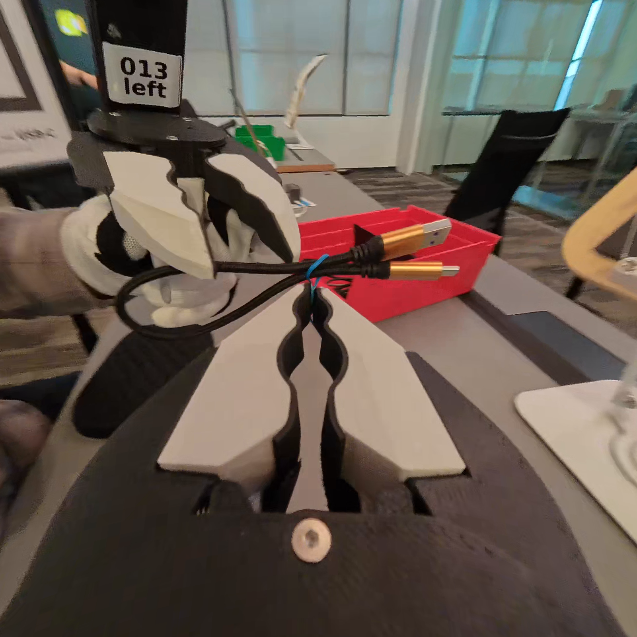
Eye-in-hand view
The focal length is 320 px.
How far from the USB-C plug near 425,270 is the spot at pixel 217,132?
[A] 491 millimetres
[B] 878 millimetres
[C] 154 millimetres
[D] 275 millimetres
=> [C]
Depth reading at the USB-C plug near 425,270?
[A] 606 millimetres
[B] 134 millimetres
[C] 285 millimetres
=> [B]
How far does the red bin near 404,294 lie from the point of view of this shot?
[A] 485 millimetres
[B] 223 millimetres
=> [A]
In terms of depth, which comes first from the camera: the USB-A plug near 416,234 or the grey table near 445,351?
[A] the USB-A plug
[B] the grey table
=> [A]
